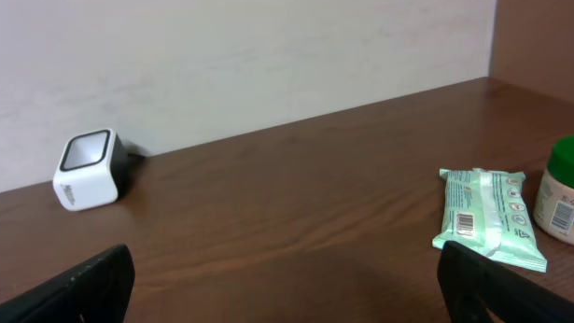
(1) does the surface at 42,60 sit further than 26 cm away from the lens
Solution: yes
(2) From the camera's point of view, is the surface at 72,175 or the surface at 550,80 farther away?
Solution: the surface at 550,80
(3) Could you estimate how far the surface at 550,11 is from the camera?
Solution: around 50.4 cm
